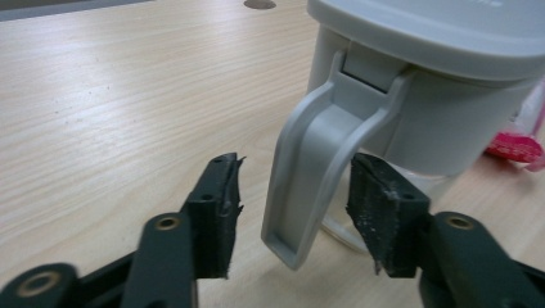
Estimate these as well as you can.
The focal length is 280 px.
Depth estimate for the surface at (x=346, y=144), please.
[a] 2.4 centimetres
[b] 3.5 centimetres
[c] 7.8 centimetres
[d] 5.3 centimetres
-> [c] 7.8 centimetres
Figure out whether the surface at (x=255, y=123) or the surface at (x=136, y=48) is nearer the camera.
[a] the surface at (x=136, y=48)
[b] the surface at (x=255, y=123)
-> [b] the surface at (x=255, y=123)
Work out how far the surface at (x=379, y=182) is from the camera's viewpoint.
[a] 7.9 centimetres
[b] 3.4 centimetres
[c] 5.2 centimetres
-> [a] 7.9 centimetres
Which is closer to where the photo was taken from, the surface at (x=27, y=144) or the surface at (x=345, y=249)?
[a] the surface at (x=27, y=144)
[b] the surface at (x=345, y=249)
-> [b] the surface at (x=345, y=249)
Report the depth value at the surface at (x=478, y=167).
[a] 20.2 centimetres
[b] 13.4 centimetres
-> [a] 20.2 centimetres
